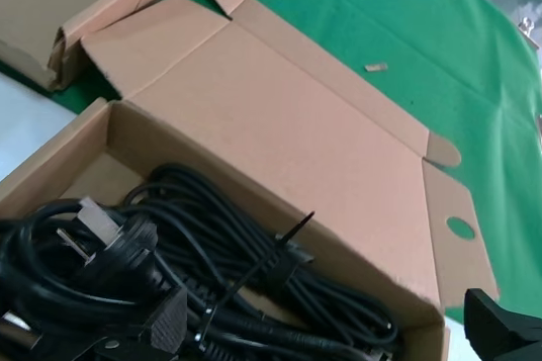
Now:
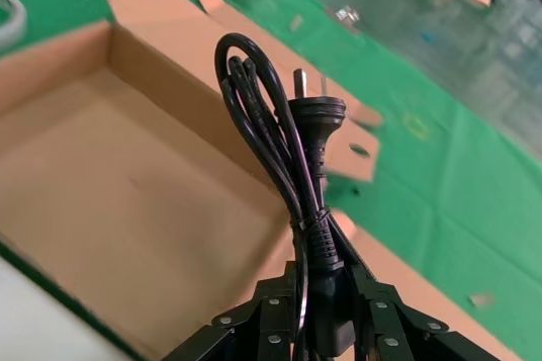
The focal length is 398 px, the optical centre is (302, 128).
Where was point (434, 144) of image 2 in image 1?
out of view
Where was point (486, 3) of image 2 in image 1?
out of view
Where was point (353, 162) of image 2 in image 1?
out of view
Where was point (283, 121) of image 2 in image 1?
moved
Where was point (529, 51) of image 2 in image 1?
out of view
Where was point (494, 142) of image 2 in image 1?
out of view
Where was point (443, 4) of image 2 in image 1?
out of view
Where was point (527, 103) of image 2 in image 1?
out of view
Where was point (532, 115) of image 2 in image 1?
out of view
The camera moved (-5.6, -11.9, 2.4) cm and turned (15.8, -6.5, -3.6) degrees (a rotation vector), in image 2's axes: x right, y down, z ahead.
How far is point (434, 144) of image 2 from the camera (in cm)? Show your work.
Same point in image 1: out of view, so can't triangulate
Depth by eye ≈ 57.1 cm
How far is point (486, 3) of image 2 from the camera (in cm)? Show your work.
Same point in image 1: out of view, so can't triangulate
Depth by eye ≈ 430.7 cm
